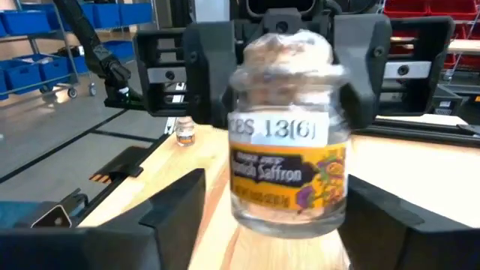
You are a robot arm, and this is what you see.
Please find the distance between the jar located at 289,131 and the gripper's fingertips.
4.6 cm
